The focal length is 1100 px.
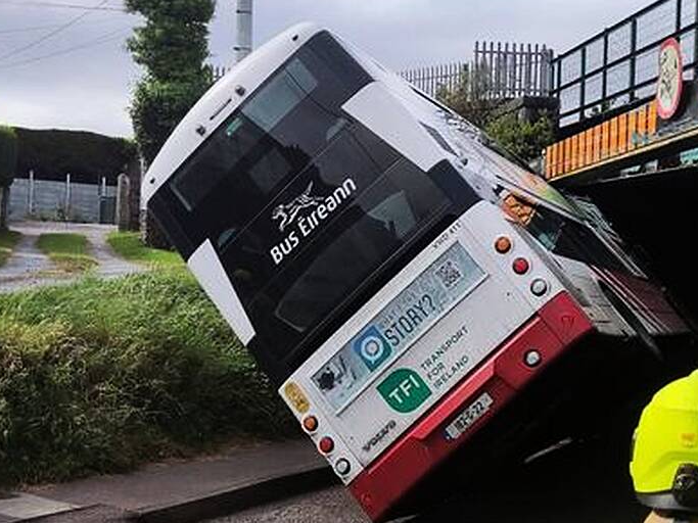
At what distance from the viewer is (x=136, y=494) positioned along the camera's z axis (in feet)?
29.2

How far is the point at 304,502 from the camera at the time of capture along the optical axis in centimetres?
968

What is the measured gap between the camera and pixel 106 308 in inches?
452

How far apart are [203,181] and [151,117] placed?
845 inches

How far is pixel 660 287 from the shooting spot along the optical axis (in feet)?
44.2

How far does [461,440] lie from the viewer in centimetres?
751

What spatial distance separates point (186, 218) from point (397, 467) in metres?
2.59

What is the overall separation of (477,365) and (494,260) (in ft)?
2.39

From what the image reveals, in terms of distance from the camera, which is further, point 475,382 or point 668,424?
point 475,382

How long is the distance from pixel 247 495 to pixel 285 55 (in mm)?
3717

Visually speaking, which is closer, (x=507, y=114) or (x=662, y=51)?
(x=662, y=51)

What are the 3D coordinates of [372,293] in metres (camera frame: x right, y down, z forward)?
(0.17, 0.23, 7.99)

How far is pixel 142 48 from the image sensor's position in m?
30.0

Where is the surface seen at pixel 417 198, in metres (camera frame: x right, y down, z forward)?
(0.50, -0.46, 8.01)

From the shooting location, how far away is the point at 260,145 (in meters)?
8.50

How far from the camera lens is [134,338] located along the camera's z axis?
35.8 ft

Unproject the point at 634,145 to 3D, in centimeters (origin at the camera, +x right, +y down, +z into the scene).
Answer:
(307, -125, 1179)

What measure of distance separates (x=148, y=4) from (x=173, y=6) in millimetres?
702

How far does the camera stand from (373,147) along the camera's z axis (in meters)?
8.21

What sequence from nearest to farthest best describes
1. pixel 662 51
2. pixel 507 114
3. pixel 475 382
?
pixel 475 382, pixel 662 51, pixel 507 114

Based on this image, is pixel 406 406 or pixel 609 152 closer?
pixel 406 406

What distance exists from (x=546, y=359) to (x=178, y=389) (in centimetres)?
486

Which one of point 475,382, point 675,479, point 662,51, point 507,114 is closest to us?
point 675,479
